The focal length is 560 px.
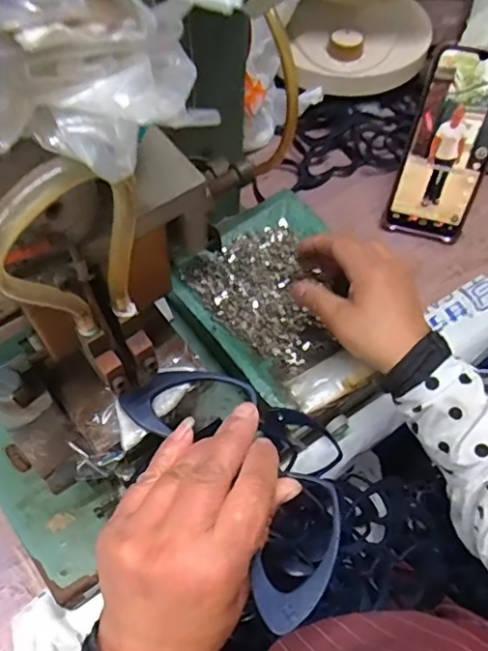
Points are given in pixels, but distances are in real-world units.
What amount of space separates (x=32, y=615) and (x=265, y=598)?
0.833ft

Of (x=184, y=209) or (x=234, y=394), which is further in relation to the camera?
(x=234, y=394)

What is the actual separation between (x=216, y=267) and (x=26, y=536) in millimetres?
267

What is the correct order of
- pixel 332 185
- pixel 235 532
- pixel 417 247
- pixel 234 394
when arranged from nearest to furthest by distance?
pixel 235 532 < pixel 234 394 < pixel 417 247 < pixel 332 185

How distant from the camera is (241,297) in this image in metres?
0.483

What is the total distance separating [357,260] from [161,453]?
0.716 ft

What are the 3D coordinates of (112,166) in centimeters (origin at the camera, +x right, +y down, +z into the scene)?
(-3.6, -4.3, 16.0)

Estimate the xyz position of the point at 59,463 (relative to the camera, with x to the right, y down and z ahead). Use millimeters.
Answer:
(-102, 76, 300)

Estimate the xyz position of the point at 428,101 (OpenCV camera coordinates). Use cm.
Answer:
(16.7, -20.1, 55.4)

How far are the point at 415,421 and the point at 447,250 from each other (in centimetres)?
25.3

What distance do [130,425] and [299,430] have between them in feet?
0.545

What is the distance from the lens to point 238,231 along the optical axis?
0.525 meters

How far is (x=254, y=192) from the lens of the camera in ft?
2.073

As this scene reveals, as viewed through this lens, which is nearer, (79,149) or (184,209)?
(79,149)

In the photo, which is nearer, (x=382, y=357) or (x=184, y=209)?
(x=184, y=209)

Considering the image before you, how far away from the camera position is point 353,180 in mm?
667

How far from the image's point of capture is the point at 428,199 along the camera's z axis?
1.936 feet

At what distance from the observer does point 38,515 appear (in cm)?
40.7

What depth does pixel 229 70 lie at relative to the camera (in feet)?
1.366

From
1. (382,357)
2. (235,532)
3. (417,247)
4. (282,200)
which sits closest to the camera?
(235,532)

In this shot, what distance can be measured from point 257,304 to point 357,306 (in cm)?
9.9

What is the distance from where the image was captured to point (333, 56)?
2.176ft

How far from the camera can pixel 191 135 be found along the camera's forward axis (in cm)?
43.8
